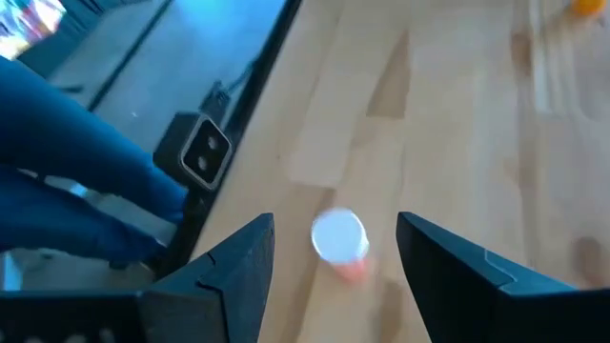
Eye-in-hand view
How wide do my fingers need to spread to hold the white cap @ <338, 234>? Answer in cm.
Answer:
around 2.6 centimetres
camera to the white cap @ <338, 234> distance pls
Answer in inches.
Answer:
around 6.0 inches
